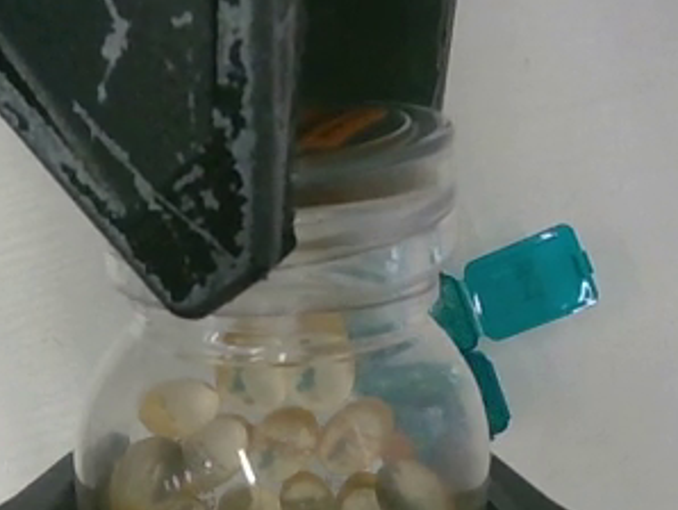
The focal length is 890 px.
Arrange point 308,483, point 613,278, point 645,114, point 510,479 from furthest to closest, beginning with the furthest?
point 645,114 > point 613,278 > point 510,479 > point 308,483

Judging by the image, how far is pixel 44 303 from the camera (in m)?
0.30

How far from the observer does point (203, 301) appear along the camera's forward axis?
79 millimetres

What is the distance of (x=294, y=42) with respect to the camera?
2.77 inches

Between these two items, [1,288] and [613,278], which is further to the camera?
[613,278]

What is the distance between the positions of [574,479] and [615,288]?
0.07m

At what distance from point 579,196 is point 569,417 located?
0.08 metres

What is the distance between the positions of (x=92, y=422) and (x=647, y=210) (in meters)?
0.29

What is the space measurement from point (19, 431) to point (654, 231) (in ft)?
0.80

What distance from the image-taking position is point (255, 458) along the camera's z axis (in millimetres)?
90

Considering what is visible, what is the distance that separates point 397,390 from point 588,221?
0.26 meters

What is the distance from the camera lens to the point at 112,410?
0.10 m

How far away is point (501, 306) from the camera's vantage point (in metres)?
0.30

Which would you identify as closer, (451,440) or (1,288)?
(451,440)

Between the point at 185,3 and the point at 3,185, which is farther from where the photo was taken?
the point at 3,185

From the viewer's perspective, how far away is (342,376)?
0.305 ft

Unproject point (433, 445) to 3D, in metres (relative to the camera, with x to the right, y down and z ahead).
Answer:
(0.010, 0.021, 0.096)

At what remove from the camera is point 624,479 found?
31.4 centimetres

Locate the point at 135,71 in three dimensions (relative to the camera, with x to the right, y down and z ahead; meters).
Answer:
(-0.016, -0.014, 0.071)

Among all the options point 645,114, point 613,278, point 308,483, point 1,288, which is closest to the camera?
point 308,483

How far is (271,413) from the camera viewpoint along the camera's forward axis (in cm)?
9.1

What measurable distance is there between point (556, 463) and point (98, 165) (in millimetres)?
268

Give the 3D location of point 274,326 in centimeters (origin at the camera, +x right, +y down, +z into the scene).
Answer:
(-0.7, 0.8, 9.2)
